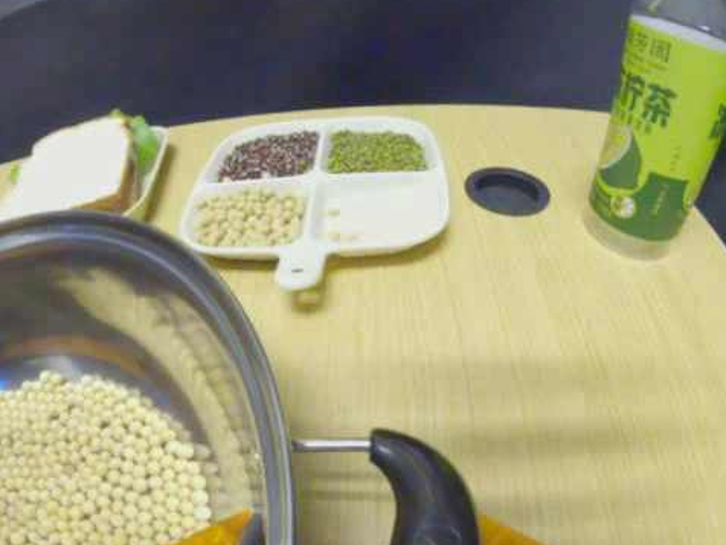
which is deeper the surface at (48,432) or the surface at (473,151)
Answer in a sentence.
I think the surface at (473,151).
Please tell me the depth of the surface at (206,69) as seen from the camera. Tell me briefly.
Estimated at 49.1 cm.
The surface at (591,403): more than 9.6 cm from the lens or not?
Yes.
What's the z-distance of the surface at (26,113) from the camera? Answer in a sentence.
The camera is 48.4 cm from the surface at (26,113).
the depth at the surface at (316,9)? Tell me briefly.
Maybe 45.3 cm.
